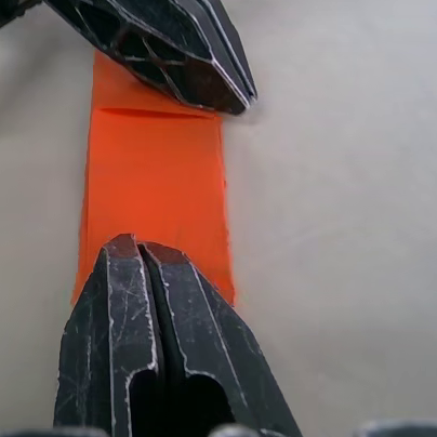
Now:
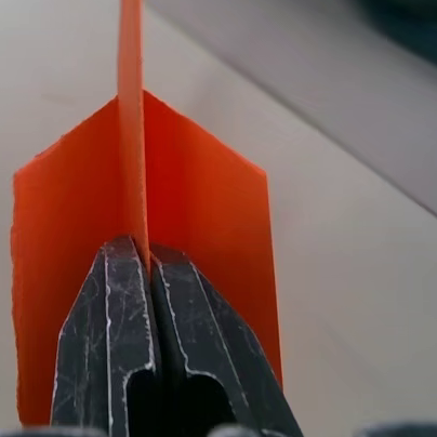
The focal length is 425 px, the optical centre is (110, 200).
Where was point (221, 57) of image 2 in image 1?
out of view
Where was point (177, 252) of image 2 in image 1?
on the gripper
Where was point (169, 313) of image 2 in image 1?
on the gripper
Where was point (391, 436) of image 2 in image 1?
on the gripper
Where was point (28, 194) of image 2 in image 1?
moved
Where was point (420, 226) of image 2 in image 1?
out of view
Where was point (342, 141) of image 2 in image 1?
out of view
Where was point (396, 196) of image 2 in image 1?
out of view
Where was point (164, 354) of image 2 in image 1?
on the gripper
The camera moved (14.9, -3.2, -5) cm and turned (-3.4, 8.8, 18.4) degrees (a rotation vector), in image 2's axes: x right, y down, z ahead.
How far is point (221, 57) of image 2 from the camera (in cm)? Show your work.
In image 1: out of view, so can't triangulate
Estimated depth ≈ 18.6 cm
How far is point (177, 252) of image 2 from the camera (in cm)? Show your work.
In image 1: it moves with the camera, so can't triangulate
Estimated depth ≈ 8.2 cm
